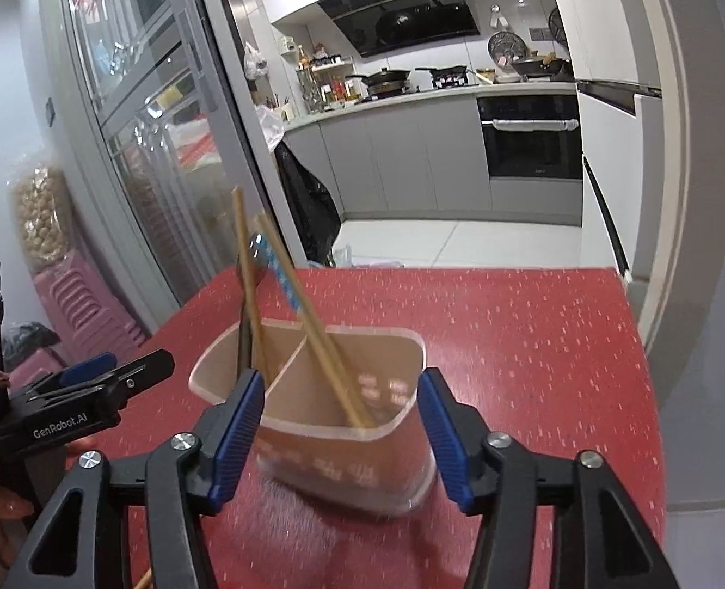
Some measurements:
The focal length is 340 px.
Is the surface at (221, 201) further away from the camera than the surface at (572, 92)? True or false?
false
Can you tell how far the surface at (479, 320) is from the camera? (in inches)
15.3 in
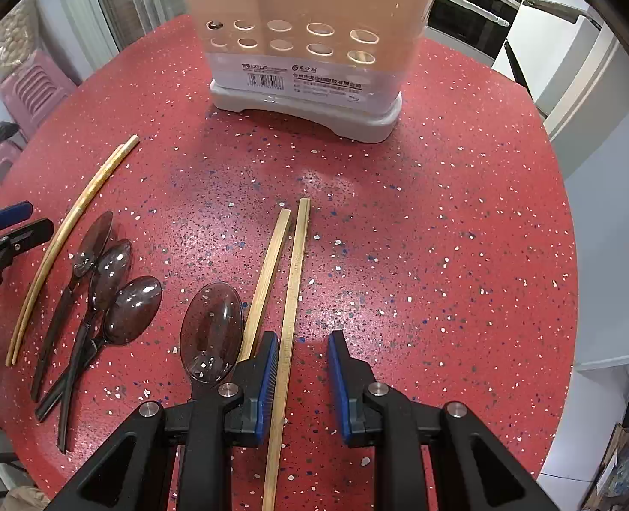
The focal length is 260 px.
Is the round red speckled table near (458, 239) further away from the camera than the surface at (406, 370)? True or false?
true
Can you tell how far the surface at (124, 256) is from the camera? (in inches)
5.2 in
